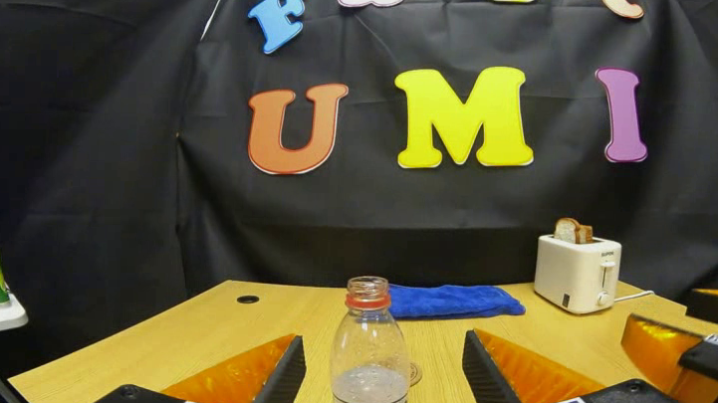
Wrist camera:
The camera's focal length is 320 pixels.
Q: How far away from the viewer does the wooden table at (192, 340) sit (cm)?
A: 42.8
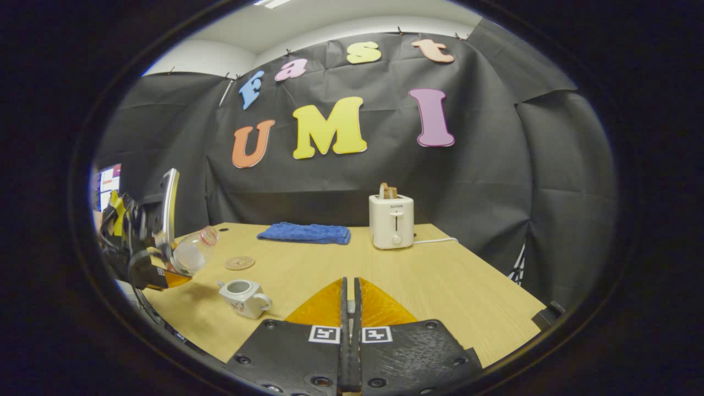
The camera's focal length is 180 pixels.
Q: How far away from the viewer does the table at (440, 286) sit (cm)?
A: 28.1
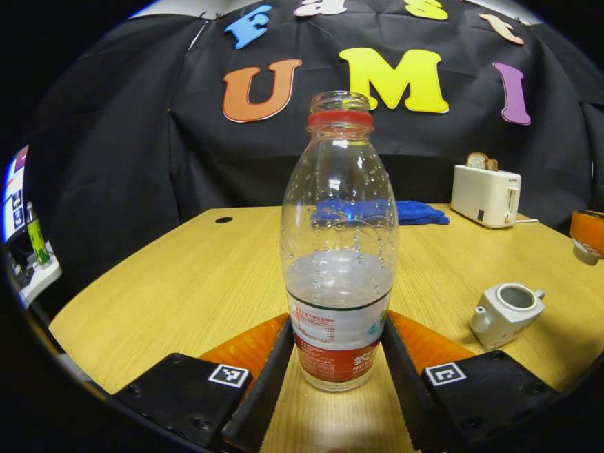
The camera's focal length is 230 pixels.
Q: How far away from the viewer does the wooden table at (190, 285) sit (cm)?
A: 30.2
